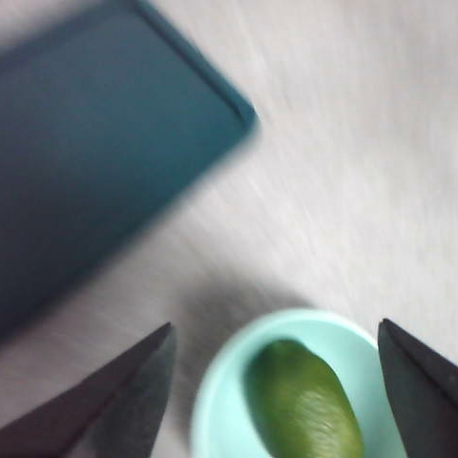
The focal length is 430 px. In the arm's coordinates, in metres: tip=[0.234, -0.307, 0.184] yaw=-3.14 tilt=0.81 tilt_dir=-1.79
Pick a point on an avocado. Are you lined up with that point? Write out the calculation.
Avocado: at (303, 405)
Spot straight below the gripper: (223, 382)
Offset right in the image ≈ 0.039 m
Offset up in the image ≈ -0.014 m
Image right, in the arm's axes = (cos(yaw), sin(yaw)) = (cos(-3.14), sin(-3.14)) = (-1.000, -0.002)
Image up, in the arm's axes = (-sin(yaw), cos(yaw)) = (0.002, -1.000)
Move = offset right * image right + offset up * image up = 0.039 * (-1.000, -0.002) + (-0.014) * (0.002, -1.000) = (-0.039, 0.014) m
Target = tip + move = (0.234, -0.307) + (-0.039, 0.014) = (0.195, -0.293) m
Length of the move = sqrt((-0.039)^2 + 0.014^2) = 0.041 m
Lined up (within 0.02 m)? 0.041 >= 0.02, so no
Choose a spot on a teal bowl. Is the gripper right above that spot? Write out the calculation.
Teal bowl: at (217, 402)
Spot straight below the gripper: (223, 382)
Offset right in the image ≈ -0.003 m
Offset up in the image ≈ -0.010 m
Image right, in the arm's axes = (cos(yaw), sin(yaw)) = (cos(-3.14), sin(-3.14)) = (-1.000, -0.002)
Image up, in the arm's axes = (-sin(yaw), cos(yaw)) = (0.002, -1.000)
Move = offset right * image right + offset up * image up = -0.003 * (-1.000, -0.002) + (-0.010) * (0.002, -1.000) = (0.003, 0.010) m
Target = tip + move = (0.234, -0.307) + (0.003, 0.010) = (0.237, -0.297) m
Length of the move = sqrt(0.003^2 + 0.010^2) = 0.010 m
Lined up (within 0.02 m)? 0.010 < 0.02, so yes
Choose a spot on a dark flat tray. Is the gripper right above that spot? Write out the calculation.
Dark flat tray: at (72, 162)
Spot straight below the gripper: (223, 382)
Offset right in the image ≈ -0.106 m
Offset up in the image ≈ 0.134 m
Image right, in the arm's axes = (cos(yaw), sin(yaw)) = (cos(-3.14), sin(-3.14)) = (-1.000, -0.002)
Image up, in the arm's axes = (-sin(yaw), cos(yaw)) = (0.002, -1.000)
Move = offset right * image right + offset up * image up = -0.106 * (-1.000, -0.002) + 0.134 * (0.002, -1.000) = (0.106, -0.134) m
Target = tip + move = (0.234, -0.307) + (0.106, -0.134) = (0.340, -0.441) m
Length of the move = sqrt(0.106^2 + (-0.134)^2) = 0.171 m
Lined up (within 0.02 m)? 0.171 >= 0.02, so no
